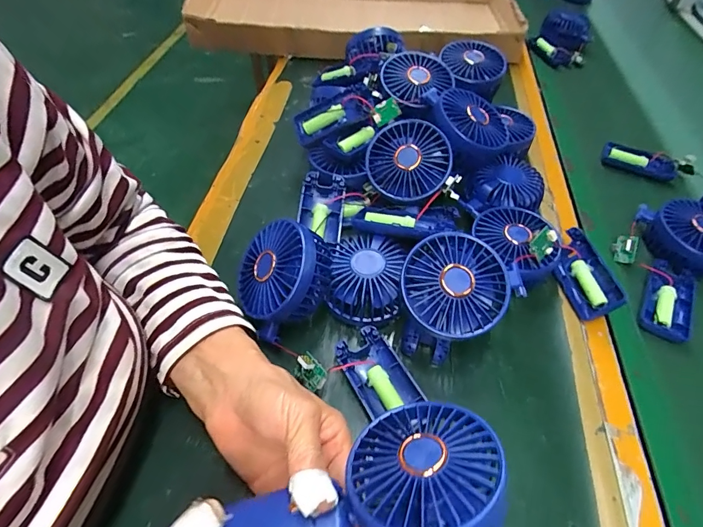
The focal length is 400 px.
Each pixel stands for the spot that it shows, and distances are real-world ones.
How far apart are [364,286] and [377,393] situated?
3.55 inches

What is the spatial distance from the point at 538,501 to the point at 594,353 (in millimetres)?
141

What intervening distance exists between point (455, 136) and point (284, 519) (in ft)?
1.168

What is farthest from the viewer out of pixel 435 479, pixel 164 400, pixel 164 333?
pixel 164 400

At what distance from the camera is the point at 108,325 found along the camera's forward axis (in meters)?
0.253

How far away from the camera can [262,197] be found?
48.9 centimetres

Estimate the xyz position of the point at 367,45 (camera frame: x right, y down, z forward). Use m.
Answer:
(0.026, -0.316, 0.576)

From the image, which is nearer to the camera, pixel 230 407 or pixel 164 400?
pixel 230 407

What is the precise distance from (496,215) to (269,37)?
0.491 metres

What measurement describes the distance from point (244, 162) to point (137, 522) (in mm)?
383

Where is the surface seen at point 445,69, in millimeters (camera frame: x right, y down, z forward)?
(114, -233, 469)

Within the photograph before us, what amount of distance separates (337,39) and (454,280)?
490mm

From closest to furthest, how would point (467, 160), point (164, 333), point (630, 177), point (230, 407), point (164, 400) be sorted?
point (230, 407) < point (164, 333) < point (164, 400) < point (467, 160) < point (630, 177)

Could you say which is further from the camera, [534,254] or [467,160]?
[467,160]

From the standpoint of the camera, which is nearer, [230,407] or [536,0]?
[230,407]

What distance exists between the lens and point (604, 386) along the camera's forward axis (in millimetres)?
324

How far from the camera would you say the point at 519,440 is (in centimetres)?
30.2

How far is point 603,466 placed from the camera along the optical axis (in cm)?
28.6

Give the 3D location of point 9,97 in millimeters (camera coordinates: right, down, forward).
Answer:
(-175, -86, 224)

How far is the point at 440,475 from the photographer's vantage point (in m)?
0.202

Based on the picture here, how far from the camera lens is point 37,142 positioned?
0.770ft

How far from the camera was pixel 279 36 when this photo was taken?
2.132 feet

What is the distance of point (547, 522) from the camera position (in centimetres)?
26.8
